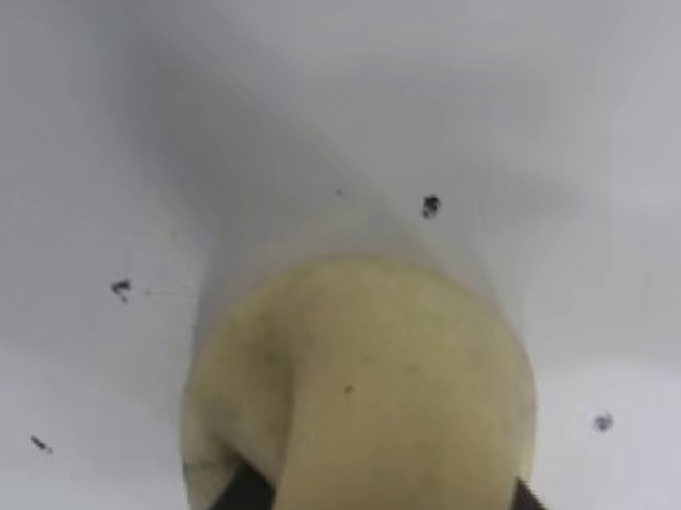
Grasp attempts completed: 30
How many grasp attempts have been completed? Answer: 30 grasp attempts
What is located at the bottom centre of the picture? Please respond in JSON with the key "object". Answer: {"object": "a rounded, pale yellow object"}
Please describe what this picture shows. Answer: The picture shows a blurry close-up of a rounded, pale yellow object in front of a whitish-grey surface with a few small dark specks.
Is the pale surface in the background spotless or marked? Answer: The surface is marked with several small dark specks.
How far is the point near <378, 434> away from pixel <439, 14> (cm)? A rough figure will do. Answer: About 6 centimetres, straight-line.
